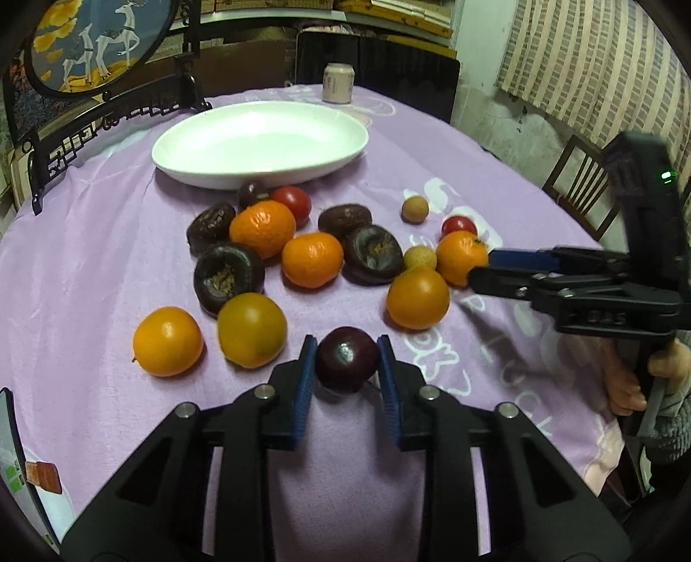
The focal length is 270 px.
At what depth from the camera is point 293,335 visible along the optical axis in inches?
5.72

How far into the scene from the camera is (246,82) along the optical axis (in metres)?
0.869

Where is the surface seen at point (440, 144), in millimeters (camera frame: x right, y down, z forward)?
(152, -207, 370)

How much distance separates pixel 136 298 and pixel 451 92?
1.722m

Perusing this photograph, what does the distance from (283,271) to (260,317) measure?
4.8 cm

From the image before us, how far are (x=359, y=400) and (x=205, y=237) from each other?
139 millimetres

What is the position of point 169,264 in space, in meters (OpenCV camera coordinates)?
(-0.128, -0.007, 0.163)

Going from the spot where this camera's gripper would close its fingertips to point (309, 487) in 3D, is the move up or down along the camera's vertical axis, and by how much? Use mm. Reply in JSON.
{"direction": "down", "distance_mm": 63}

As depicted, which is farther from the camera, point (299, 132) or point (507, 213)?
point (299, 132)

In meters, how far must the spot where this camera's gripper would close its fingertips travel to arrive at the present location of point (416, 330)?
0.050

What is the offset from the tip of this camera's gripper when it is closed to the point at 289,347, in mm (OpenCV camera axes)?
(-31, 5, 9)

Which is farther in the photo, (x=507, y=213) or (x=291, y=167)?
(x=507, y=213)

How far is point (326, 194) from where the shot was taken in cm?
24.0

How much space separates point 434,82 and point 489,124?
0.419 meters

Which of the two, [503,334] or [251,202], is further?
[251,202]

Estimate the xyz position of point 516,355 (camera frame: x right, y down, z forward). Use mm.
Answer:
(118, 56, 149)

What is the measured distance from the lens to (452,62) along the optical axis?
1059mm

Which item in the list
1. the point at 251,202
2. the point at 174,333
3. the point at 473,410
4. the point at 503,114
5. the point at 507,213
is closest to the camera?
the point at 473,410

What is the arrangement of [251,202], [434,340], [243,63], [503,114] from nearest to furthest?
[434,340]
[251,202]
[243,63]
[503,114]

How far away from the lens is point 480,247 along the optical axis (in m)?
0.168

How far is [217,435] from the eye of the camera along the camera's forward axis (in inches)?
2.40

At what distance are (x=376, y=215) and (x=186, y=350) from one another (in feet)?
0.591

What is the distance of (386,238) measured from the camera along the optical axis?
17.7cm

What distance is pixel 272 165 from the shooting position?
257mm

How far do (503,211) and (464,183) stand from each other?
6.0 cm

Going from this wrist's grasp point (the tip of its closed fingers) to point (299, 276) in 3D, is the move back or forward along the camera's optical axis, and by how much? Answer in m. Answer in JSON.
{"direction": "forward", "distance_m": 0.022}

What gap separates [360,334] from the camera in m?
0.113
